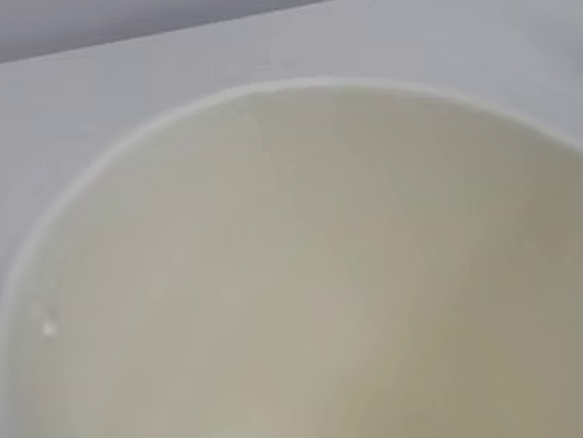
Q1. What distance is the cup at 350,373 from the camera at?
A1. 13.9 cm.

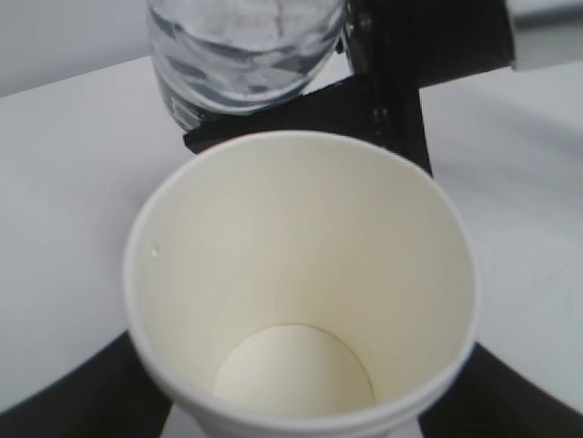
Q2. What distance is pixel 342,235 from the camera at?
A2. 12.8 cm.

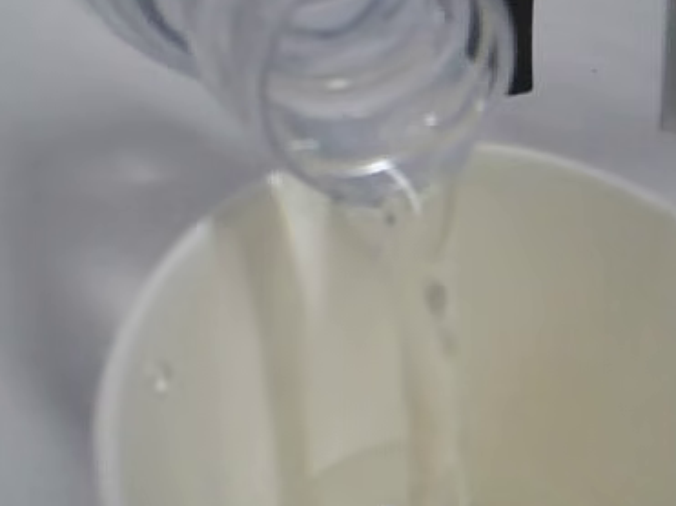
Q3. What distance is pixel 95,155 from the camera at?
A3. 30.4 cm.

